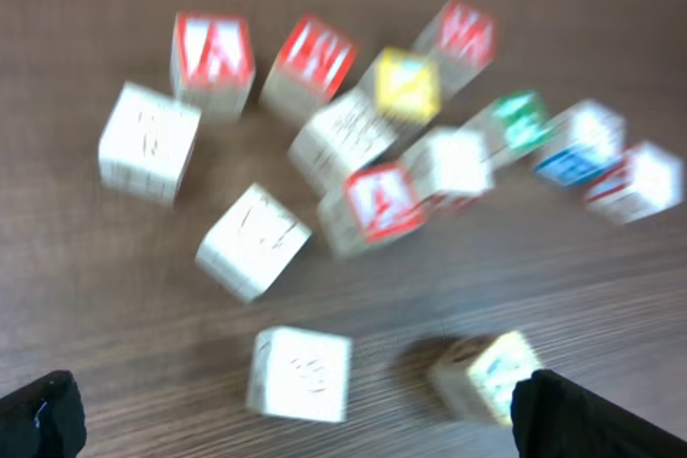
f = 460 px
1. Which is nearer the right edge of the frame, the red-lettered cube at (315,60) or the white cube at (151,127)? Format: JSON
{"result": "the red-lettered cube"}
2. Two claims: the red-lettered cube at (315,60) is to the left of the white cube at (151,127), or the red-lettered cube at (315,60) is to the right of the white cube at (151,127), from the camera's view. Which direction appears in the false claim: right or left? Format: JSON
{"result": "left"}
